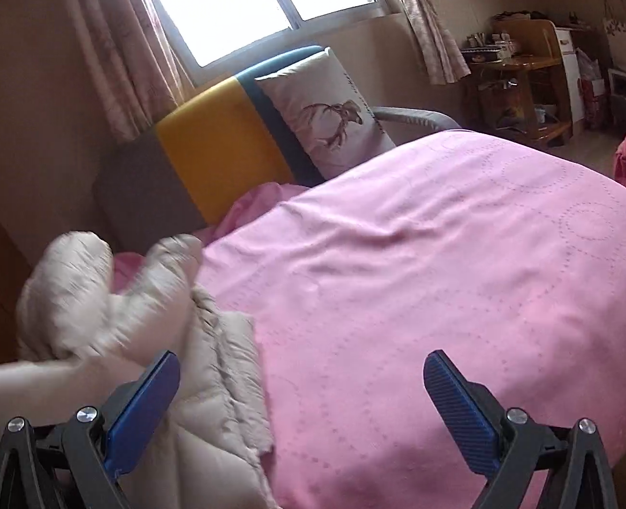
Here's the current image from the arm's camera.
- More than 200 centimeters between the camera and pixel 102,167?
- No
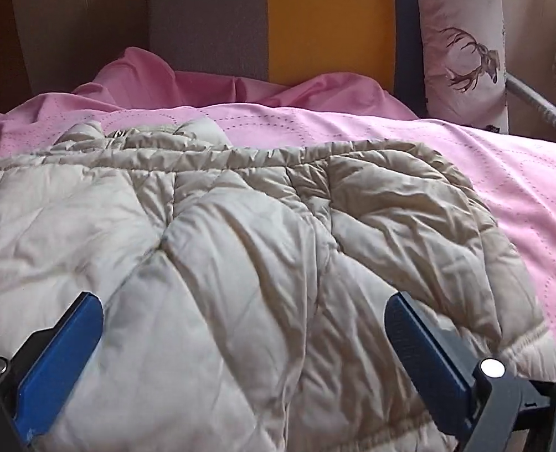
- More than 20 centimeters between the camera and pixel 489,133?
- Yes
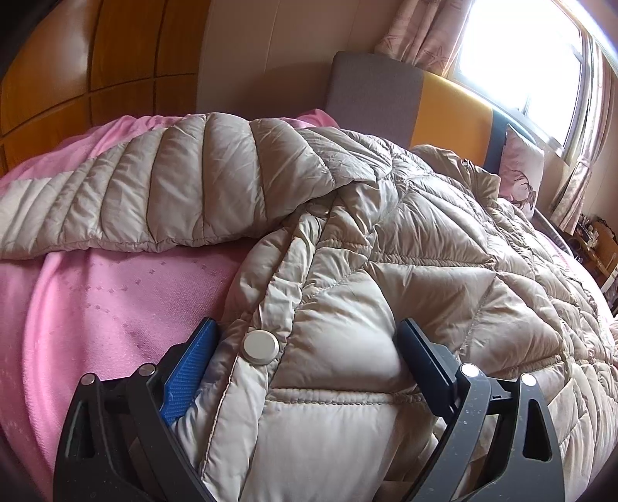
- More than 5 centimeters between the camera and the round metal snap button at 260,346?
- Yes
